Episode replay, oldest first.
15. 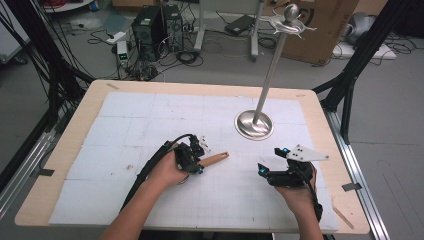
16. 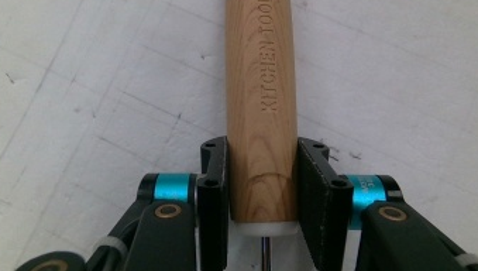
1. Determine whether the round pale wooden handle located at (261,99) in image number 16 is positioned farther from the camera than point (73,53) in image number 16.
No
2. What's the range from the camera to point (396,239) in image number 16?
Around 0.059m
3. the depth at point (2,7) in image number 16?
Around 0.124m
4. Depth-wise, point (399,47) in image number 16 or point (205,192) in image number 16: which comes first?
Point (205,192) in image number 16
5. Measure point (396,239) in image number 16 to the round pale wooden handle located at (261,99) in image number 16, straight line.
Around 0.048m
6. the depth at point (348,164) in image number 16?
Around 0.110m
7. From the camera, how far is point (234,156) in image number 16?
Around 0.088m
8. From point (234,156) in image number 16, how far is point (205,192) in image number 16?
Around 0.020m
